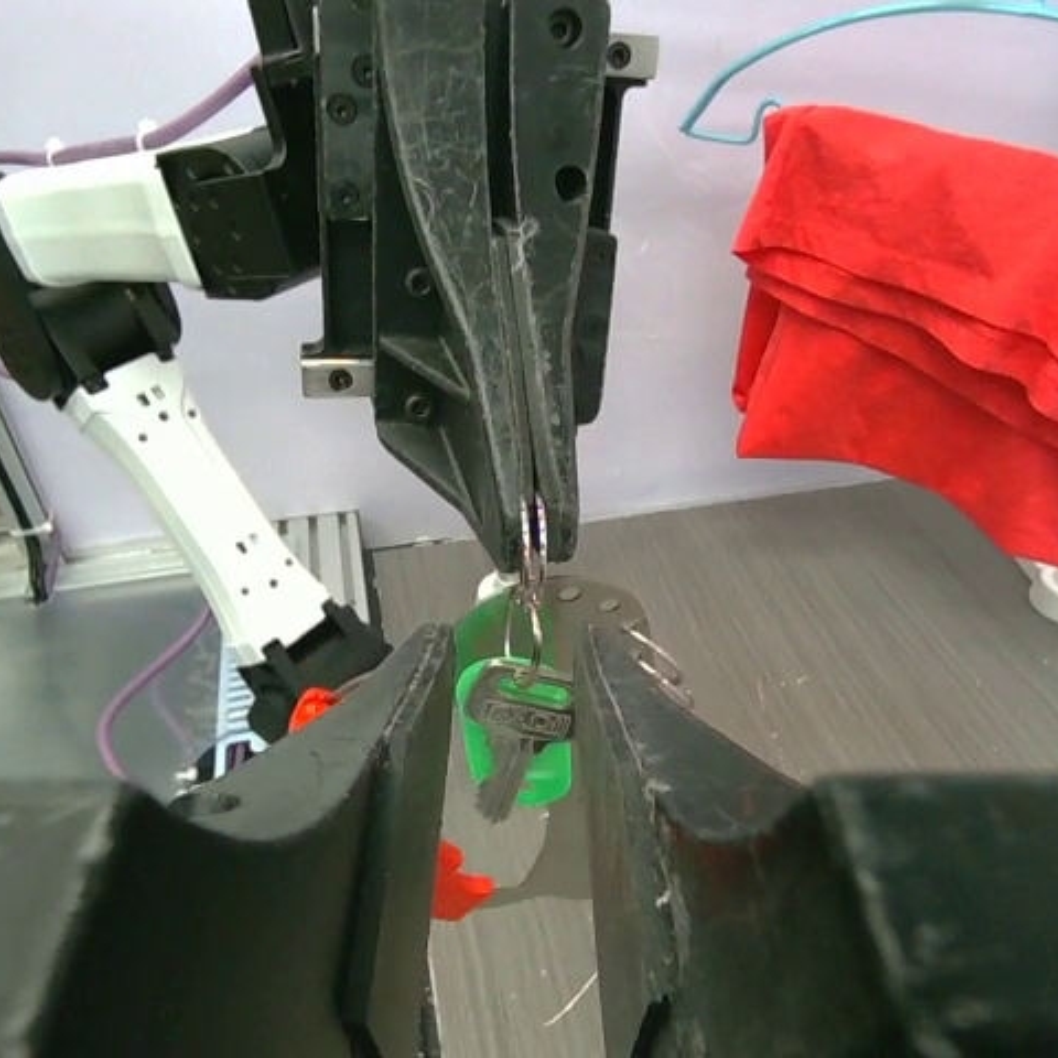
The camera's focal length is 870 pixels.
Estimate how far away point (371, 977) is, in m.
0.070
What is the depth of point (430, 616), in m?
0.775
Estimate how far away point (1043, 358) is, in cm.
54.9
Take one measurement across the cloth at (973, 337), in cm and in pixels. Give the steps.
Physical size ~ 25.1 cm
Edges: (931, 487), (1027, 150)
Apparent size = sqrt((1027 - 931)**2 + (487 - 150)**2) = 350 px
